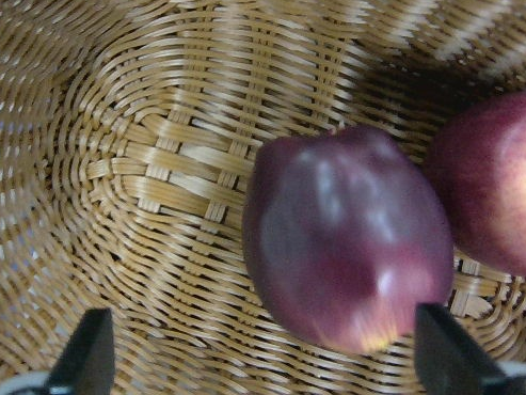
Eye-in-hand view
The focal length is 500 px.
Looking at the picture, what's the actual width of the maroon apple at (348, 239)?

3.0 inches

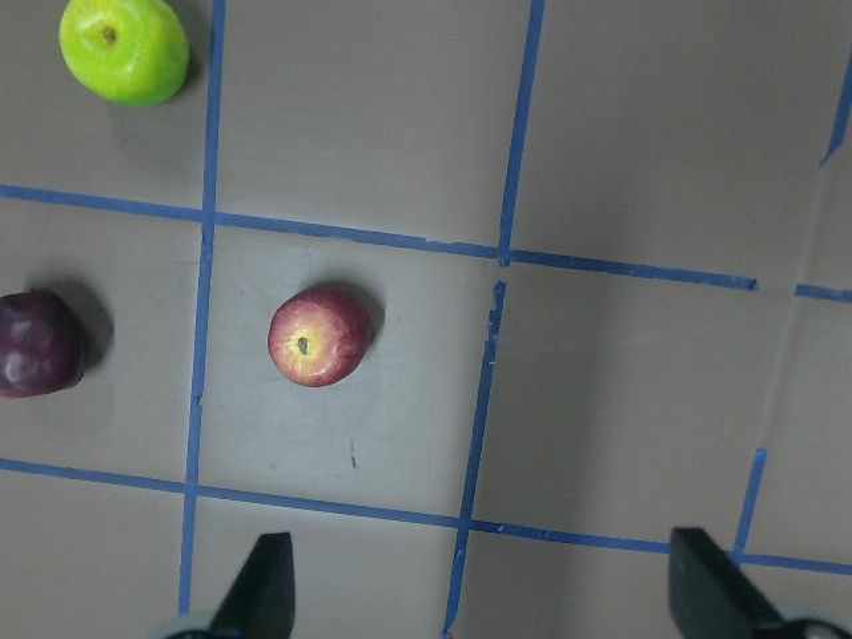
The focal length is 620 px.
Looking at the picture, what's the actual width of the red apple at (321, 329)?

3.2 inches

